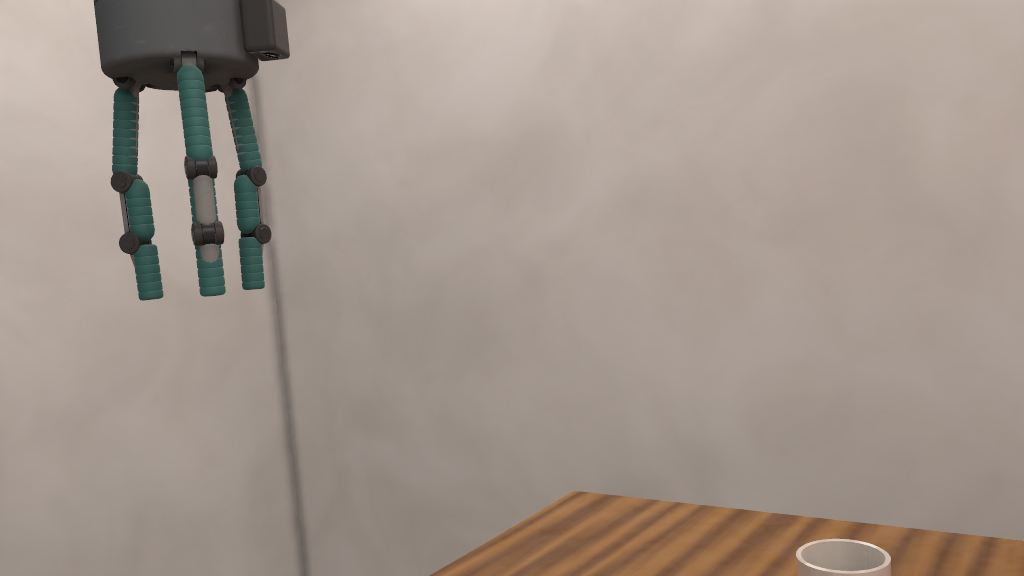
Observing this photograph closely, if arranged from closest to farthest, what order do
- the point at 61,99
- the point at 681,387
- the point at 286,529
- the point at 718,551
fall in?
the point at 718,551 < the point at 681,387 < the point at 61,99 < the point at 286,529

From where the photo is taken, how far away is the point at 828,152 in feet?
5.314

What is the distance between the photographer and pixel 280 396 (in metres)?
2.586

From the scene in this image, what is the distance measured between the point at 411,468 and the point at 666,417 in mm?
811

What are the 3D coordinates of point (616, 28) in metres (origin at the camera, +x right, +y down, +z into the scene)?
(0.234, -0.581, 1.849)

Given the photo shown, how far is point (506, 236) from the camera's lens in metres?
2.071

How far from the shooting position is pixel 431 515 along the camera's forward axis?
7.553ft

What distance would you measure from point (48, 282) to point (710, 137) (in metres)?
1.608

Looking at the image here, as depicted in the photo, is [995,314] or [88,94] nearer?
[995,314]

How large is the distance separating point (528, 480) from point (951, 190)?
117.4cm

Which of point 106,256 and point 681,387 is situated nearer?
point 681,387

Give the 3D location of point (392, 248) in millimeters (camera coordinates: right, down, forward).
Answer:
(-331, -110, 2291)

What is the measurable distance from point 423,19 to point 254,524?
154.8cm

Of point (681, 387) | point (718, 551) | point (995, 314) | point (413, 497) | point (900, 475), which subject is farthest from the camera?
point (413, 497)

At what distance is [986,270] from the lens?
4.876 feet

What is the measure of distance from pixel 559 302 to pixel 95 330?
1.187 meters

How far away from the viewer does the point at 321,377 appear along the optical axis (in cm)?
250.4

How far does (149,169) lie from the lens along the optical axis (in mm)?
2255

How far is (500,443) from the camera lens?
2142mm

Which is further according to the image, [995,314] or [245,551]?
[245,551]

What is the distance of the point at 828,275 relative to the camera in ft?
5.385

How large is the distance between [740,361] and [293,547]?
158.9cm

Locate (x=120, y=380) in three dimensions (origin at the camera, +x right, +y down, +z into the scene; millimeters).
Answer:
(-1024, 242, 2161)
